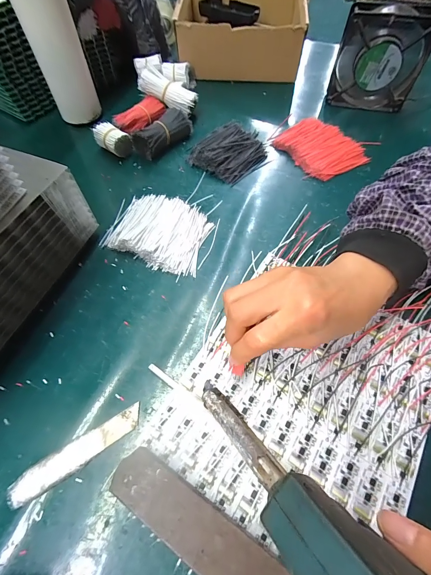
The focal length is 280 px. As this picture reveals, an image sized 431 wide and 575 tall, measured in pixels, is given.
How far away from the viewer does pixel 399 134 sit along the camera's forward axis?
488 mm

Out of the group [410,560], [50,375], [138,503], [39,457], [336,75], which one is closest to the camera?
[410,560]

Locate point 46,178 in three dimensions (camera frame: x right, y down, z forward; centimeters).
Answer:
(-15.6, -10.1, 25.8)

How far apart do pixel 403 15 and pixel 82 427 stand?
61.3 centimetres

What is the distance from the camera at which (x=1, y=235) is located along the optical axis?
0.24 meters

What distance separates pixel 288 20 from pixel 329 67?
0.462 ft

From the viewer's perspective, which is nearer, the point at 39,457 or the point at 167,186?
the point at 39,457

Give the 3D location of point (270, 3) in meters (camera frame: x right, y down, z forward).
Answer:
(0.106, -0.546, 0.539)

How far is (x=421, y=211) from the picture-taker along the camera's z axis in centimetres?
24.7

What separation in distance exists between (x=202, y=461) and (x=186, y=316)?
12.9 centimetres

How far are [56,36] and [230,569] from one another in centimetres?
59.9

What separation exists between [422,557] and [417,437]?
0.12 m

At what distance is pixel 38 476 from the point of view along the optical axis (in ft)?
0.70

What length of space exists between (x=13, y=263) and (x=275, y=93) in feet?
1.64

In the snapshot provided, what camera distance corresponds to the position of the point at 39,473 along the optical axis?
21.4 centimetres

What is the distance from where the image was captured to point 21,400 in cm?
24.7

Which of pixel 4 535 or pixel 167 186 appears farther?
pixel 167 186

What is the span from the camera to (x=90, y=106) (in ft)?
1.49

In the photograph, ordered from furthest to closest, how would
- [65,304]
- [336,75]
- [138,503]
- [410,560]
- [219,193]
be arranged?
[336,75] → [219,193] → [65,304] → [138,503] → [410,560]

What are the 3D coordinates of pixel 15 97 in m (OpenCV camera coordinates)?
(-0.313, -0.297, 0.438)

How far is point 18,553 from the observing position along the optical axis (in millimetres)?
195

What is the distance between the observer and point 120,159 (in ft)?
1.36

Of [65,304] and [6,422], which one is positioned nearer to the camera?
[6,422]
